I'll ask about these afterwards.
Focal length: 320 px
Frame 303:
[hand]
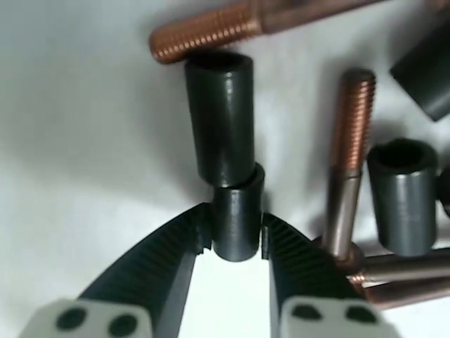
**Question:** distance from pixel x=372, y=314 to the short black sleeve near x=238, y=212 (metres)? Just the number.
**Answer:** 0.052

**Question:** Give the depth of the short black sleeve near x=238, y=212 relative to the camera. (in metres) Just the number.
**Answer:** 0.112

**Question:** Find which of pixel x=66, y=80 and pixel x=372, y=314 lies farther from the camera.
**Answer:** pixel x=66, y=80

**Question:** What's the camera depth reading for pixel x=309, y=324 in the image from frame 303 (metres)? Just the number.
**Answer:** 0.070

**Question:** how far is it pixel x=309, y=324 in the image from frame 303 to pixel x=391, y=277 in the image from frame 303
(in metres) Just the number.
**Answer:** 0.080

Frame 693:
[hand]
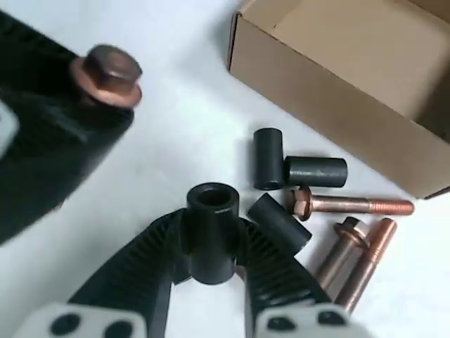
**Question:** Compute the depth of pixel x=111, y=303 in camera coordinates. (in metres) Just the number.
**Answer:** 0.081

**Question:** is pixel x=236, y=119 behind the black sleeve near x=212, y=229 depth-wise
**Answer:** Yes

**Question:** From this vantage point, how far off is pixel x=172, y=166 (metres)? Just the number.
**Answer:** 0.205

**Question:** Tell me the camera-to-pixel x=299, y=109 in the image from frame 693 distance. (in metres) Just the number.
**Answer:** 0.219

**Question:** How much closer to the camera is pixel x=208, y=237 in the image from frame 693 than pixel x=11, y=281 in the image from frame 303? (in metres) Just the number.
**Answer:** 0.060

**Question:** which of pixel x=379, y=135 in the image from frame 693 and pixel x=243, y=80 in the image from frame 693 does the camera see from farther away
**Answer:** pixel x=243, y=80 in the image from frame 693

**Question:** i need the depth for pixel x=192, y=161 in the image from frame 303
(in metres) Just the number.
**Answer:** 0.128

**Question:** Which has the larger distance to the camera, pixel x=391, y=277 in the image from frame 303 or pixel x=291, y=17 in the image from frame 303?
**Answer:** pixel x=391, y=277 in the image from frame 303

